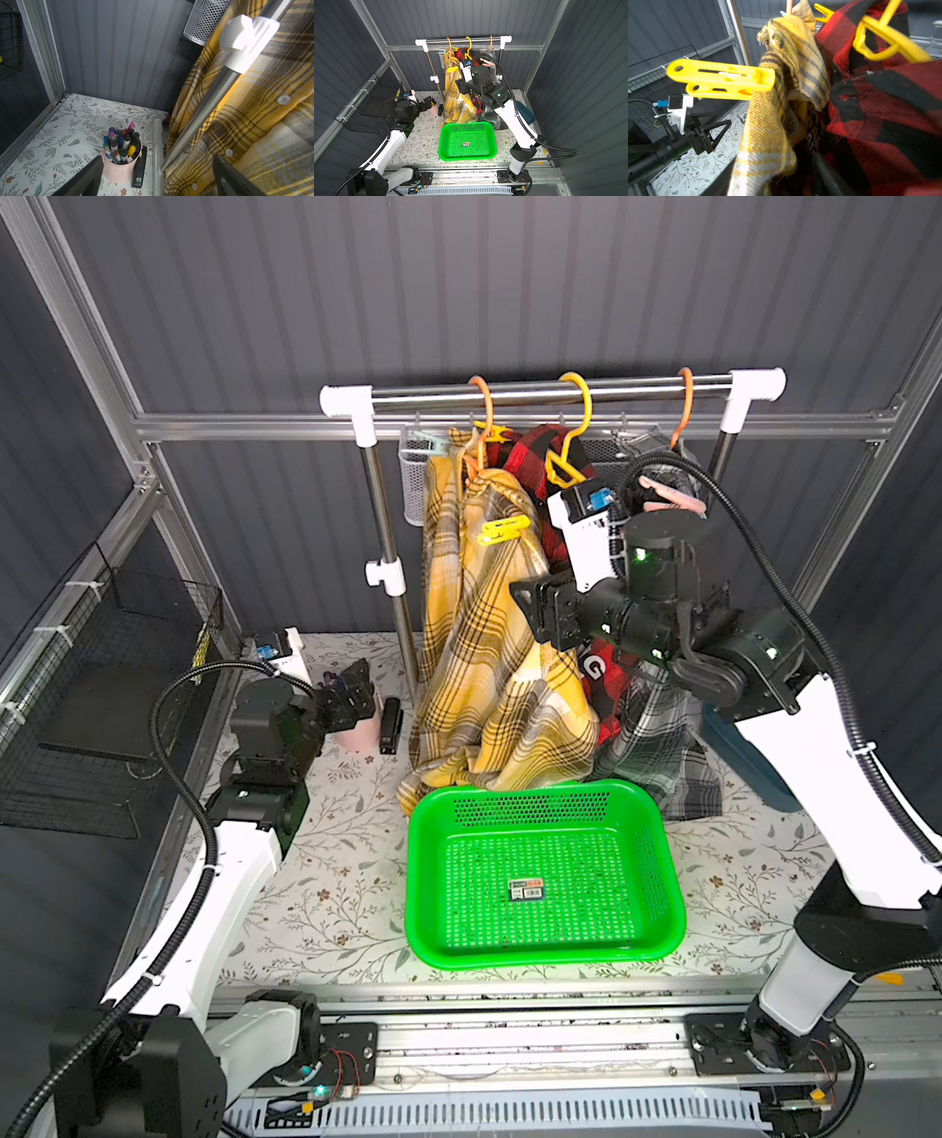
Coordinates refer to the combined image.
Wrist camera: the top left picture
[request] How far is the pink pen cup at 118,168 beyond where the jaws currently end, along the gripper axis in inches? Tell me briefly.
[reply] About 3.7 inches along the axis.
[request] Up or down, and how much, to bring the fingers in line with the pink pen cup at 118,168 in the wrist camera picture in inches? Tell me briefly.
[reply] Target offset 6.3 inches down.
[request] Which way is the pink pen cup at 118,168 from the gripper, left or right? Tell me briefly.
[reply] Should be left.
